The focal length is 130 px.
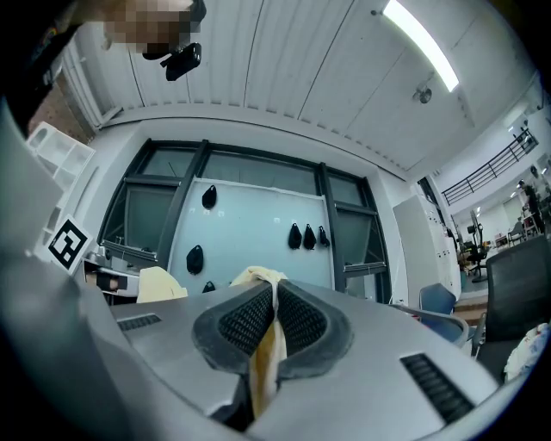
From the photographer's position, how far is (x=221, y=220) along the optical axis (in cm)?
124.0

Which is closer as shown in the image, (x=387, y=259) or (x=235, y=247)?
(x=235, y=247)

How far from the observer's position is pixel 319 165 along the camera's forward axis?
1834 mm

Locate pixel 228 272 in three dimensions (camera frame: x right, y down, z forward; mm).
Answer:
(-429, 502, 1076)

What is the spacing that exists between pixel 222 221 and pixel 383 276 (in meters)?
2.182

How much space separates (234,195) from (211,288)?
93.8 centimetres

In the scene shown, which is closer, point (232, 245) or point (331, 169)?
point (232, 245)

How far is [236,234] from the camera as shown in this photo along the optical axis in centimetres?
122.3

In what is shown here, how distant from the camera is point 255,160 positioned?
1.709m

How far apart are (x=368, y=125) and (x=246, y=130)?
66.37 inches

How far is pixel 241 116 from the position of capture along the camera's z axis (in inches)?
52.72

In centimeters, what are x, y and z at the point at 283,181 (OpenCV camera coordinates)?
(9.0, -45.9, 167.8)

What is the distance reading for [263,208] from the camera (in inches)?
55.30

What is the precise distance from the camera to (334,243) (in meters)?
1.358

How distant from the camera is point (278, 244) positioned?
129.3 cm

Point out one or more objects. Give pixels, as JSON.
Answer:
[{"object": "yellow cloth", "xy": [269, 344]}]

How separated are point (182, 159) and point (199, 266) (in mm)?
1424
